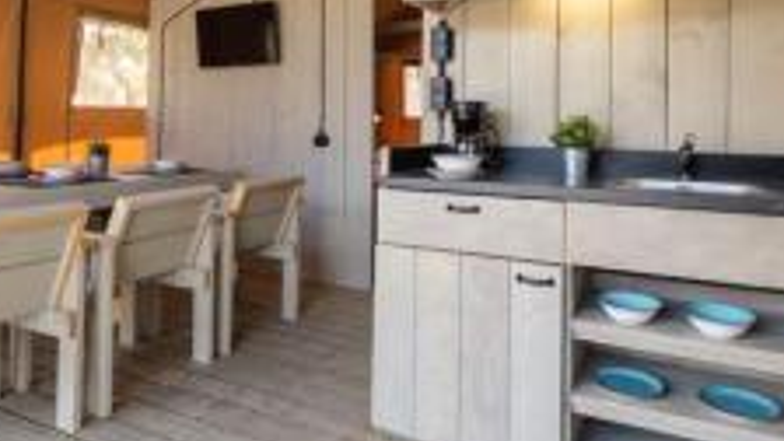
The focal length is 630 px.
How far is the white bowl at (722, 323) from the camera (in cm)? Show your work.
Edges: (686, 315), (756, 325)
Physical size ~ 19.6 cm
Size in the image = sqrt((756 - 686)**2 + (325 - 315)**2) = 71 px
Depth = focal length * physical size / size in the image = 630 * 19.6 / 71 = 173.9 cm
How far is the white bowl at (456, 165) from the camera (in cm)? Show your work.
Edges: (431, 165), (481, 165)
Physical size ~ 17.4 cm
Size in the image = 481 - 431 = 50 px
Depth = focal length * physical size / size in the image = 630 * 17.4 / 50 = 219.2 cm
